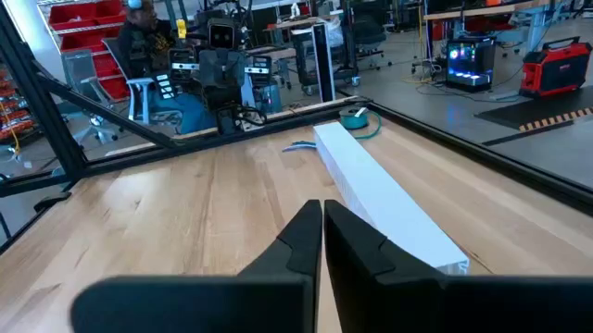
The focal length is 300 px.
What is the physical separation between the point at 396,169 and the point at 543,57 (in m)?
2.727

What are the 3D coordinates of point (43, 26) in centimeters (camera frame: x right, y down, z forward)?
(-245.9, -136.9, 289.1)

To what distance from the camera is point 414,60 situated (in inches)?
160.22

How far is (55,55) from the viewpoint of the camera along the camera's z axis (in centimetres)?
297.4

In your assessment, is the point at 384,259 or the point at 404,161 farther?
the point at 404,161

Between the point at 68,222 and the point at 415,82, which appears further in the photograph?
the point at 415,82

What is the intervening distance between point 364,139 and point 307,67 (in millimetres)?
2939

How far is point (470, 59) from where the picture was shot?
9.436ft

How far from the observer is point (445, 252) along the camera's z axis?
0.245m

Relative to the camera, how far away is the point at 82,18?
3071 mm

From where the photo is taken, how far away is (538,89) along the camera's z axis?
2428mm

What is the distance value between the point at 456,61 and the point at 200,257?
338.8 cm

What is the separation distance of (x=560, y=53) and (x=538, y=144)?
100.3cm

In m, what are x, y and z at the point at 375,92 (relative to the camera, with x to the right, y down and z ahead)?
(0.907, -0.865, 3.486)

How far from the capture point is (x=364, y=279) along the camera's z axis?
0.199 ft

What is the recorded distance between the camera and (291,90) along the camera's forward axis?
3572 mm

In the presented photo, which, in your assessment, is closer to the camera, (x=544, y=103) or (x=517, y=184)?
(x=517, y=184)
